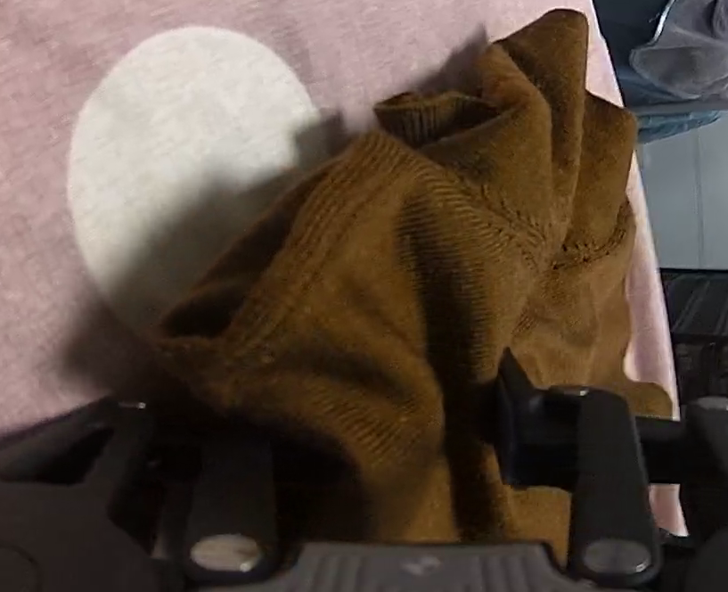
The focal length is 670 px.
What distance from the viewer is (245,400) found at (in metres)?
0.092

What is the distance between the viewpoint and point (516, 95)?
15.2 centimetres

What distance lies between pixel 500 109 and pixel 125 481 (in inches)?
4.67

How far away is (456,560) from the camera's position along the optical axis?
0.209ft

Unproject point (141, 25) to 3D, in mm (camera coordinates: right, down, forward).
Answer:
(-36, -42, 95)

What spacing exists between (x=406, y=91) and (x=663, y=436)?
109mm

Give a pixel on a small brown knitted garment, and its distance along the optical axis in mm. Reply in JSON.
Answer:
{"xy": [413, 253], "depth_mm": 118}

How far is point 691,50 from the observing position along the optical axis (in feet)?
2.002

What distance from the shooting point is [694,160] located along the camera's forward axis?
1.198 metres

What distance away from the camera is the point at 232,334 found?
0.310 feet

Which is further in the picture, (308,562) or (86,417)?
(86,417)

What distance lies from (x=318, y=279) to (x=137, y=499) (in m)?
0.043

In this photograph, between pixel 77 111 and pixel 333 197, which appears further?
pixel 333 197

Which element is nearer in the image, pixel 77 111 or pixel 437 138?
pixel 77 111

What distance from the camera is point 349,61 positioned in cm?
14.2

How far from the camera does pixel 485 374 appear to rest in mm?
121

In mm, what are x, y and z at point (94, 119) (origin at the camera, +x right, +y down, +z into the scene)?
(-41, -25, 90)

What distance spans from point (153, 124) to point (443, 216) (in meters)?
0.054
